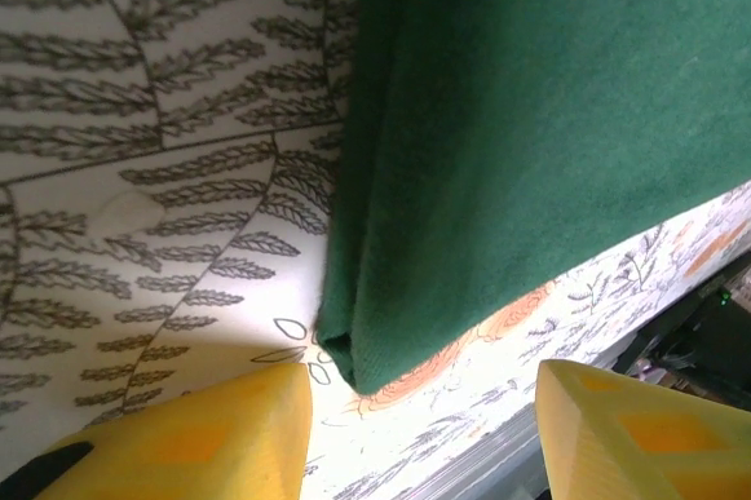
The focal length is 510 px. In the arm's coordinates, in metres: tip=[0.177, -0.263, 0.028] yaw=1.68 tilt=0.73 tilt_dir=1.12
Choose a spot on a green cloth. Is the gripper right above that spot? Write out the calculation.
Green cloth: pixel (584, 61)
Spot straight below the gripper: (407, 361)
Error right in the picture: about 0.036 m
Error up in the picture: about 0.050 m
Picture right, in the arm's axes = (cos(yaw), sin(yaw)) = (cos(1.68), sin(1.68)) = (-0.109, 0.994)
Picture up, in the arm's axes = (-sin(yaw), cos(yaw)) = (-0.994, -0.109)
Move = error right * picture right + error up * picture up = 0.036 * (-0.109, 0.994) + 0.050 * (-0.994, -0.109) = (-0.054, 0.030) m
New position = tip + move = (0.177, -0.263) + (-0.054, 0.030) = (0.123, -0.233) m
Distance to move = sqrt((-0.054)^2 + 0.030^2) = 0.062 m
Lined up (within 0.02 m)? 0.062 >= 0.02, so no
